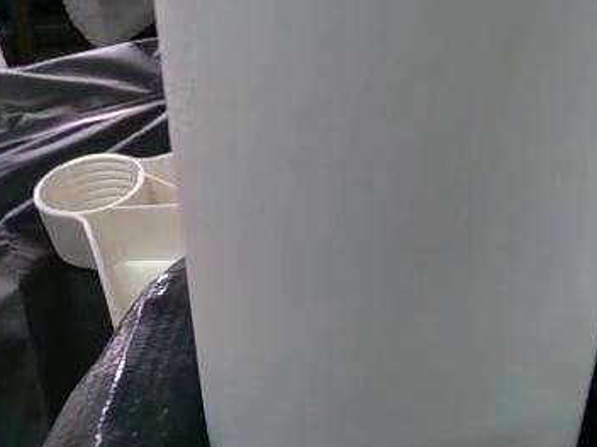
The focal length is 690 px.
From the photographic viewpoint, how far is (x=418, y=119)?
0.172 feet

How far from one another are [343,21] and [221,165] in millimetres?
15

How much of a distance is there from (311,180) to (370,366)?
0.015 meters

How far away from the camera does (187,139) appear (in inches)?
2.19

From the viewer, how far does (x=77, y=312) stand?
0.330 metres

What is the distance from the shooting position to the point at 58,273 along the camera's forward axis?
353 mm

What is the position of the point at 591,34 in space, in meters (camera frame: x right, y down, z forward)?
(0.023, -0.015, 0.053)

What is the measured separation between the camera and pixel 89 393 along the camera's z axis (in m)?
0.061

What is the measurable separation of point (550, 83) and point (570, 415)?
2.8 cm

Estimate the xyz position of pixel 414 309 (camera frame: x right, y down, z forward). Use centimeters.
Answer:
(0.9, 0.6, 5.2)

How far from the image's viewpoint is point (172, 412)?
5.9 centimetres

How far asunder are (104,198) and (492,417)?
337 mm

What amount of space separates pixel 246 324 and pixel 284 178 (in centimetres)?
1.2

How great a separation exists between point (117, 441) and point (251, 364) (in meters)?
0.013

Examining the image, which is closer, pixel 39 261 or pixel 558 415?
pixel 558 415

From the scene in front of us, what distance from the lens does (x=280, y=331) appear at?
0.054 m

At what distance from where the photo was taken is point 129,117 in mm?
473

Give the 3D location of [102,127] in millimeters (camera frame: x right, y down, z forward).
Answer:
(-134, -66, 467)

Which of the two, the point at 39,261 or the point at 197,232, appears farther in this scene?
the point at 39,261

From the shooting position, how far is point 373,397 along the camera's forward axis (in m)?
0.054

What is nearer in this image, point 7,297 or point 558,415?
point 558,415
